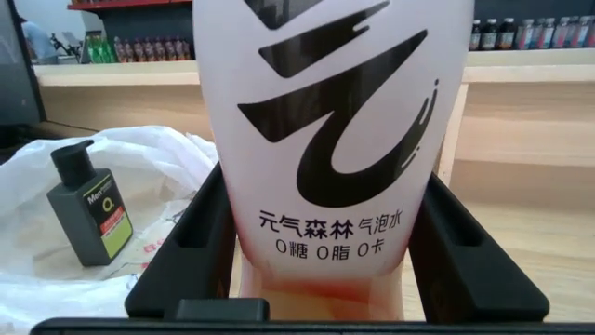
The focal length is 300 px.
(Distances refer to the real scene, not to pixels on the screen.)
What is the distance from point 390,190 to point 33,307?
0.34 meters

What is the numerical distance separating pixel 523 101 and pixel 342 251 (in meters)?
0.50

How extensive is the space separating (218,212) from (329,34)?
0.06m

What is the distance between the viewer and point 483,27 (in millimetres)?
1567

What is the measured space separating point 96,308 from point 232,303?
0.29 metres

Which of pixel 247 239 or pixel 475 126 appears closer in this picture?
pixel 247 239

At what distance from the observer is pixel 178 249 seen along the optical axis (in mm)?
77

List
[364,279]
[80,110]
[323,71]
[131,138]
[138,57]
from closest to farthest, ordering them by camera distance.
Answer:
[323,71], [364,279], [131,138], [80,110], [138,57]

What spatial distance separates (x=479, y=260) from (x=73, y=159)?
366 millimetres

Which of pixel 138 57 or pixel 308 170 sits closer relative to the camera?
pixel 308 170

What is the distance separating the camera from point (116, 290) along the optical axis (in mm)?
287

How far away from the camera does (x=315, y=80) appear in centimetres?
5.6

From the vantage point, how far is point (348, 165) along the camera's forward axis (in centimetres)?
6.5

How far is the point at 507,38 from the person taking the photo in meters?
1.52

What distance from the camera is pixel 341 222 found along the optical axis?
0.07 meters

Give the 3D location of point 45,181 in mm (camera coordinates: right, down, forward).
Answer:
(-295, 17, 354)

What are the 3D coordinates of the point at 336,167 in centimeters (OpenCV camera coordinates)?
(0.8, 0.0, 6.6)

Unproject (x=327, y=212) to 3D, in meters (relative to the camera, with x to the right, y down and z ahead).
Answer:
(0.007, 0.011, 0.072)

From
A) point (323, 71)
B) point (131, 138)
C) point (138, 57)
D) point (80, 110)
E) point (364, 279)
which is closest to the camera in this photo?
point (323, 71)

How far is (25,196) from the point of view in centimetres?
33.8

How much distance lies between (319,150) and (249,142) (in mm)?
15

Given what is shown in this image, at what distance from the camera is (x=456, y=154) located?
50.5 cm

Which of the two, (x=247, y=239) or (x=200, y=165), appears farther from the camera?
(x=200, y=165)
